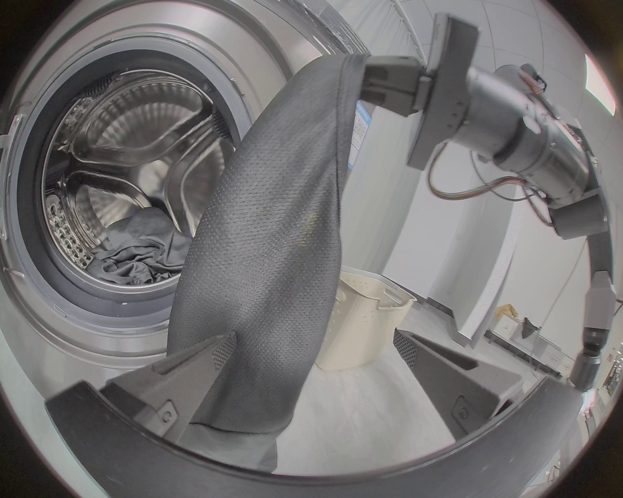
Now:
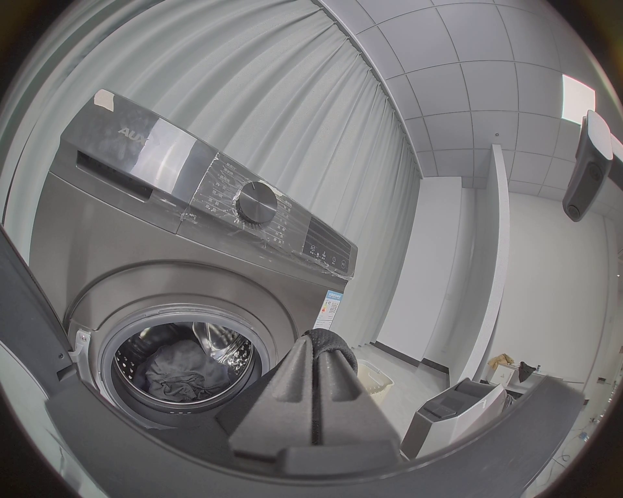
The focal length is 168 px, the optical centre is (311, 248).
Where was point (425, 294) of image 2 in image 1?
[435, 230]
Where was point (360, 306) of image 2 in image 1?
[369, 231]
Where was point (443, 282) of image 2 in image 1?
[455, 219]
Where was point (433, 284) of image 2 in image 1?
[445, 220]
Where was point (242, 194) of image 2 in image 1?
out of view
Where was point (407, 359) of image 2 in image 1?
[413, 295]
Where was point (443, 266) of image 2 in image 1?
[456, 203]
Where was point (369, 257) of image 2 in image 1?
[381, 176]
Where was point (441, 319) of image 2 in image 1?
[449, 258]
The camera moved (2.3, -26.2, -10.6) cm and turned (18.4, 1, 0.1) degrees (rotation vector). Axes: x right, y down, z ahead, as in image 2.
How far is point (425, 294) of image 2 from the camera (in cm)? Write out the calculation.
Same point in image 1: (435, 230)
Lens distortion: too large to triangulate
Estimated depth ≈ 198.0 cm
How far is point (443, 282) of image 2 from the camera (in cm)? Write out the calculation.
Same point in image 1: (455, 219)
Lens distortion: too large to triangulate
Estimated depth ≈ 189.1 cm
